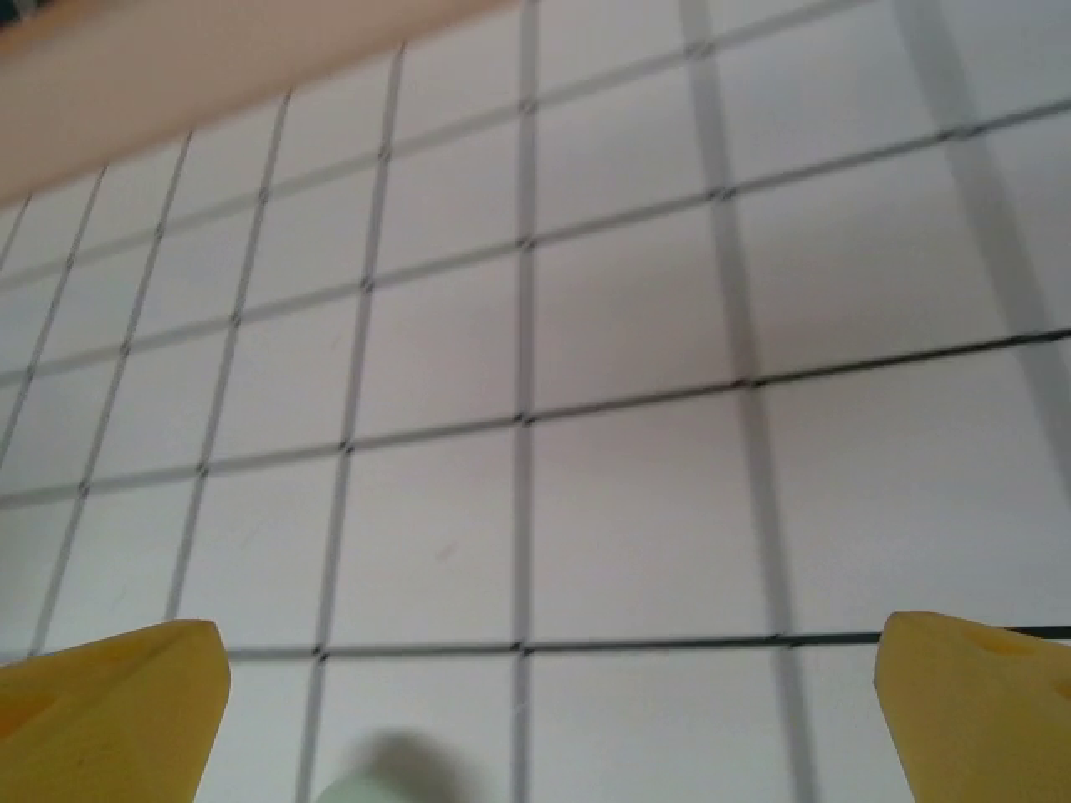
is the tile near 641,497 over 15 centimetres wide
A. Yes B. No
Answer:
B. No
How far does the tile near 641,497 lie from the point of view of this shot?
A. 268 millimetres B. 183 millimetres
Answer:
A. 268 millimetres
